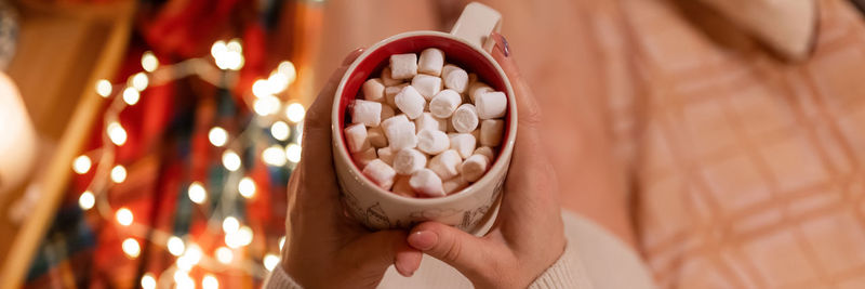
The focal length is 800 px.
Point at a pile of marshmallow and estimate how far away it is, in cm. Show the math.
Location: (424, 126)
Edge pixels: (346, 136), (504, 115)
Apparent size = √((504 - 346)² + (136 - 115)²) = 159 px
Physical size ≈ 7.8 cm
Distance = focal length · physical size / apparent size = 800 · 7.8 / 159 = 39.2 cm
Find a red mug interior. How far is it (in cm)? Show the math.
Location: (418, 46)
Edge pixels: (349, 76), (494, 67)
Apparent size = √((494 - 349)² + (76 - 67)²) = 145 px
Physical size ≈ 7.5 cm
Distance = focal length · physical size / apparent size = 800 · 7.5 / 145 = 41.4 cm
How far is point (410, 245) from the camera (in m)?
0.404
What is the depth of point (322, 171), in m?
0.429
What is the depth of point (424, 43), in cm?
41.5
